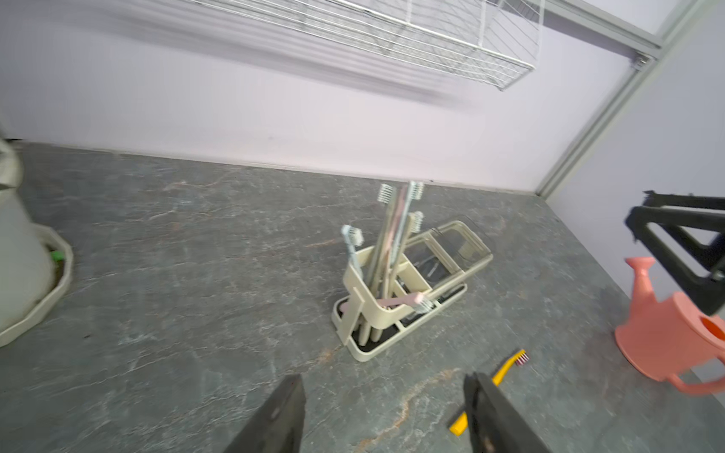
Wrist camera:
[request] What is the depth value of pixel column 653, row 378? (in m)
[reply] about 0.460 meters
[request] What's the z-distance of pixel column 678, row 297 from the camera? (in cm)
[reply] about 43.5 centimeters
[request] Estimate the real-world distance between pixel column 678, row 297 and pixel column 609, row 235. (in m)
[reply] about 0.293 meters
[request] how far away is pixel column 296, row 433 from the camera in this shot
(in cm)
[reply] about 8.8 centimeters
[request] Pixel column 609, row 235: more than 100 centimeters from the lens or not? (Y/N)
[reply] N
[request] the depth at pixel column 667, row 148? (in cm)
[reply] about 59.1 centimeters
